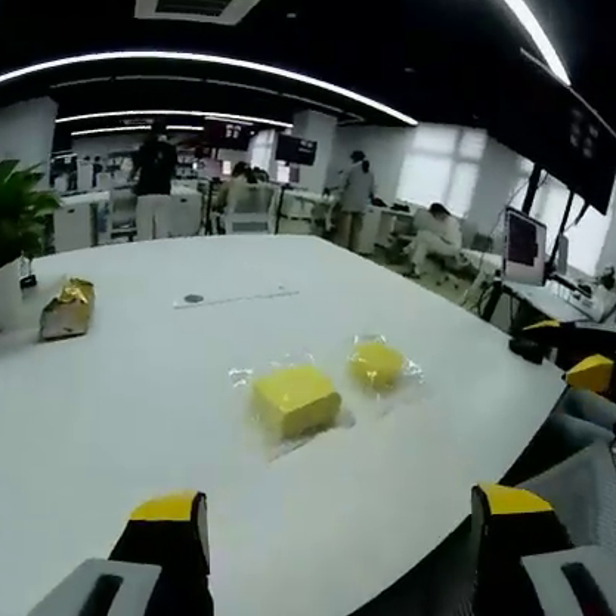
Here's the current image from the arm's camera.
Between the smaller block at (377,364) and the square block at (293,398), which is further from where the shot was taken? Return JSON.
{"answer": "smaller block"}
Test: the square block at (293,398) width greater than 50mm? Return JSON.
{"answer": true}
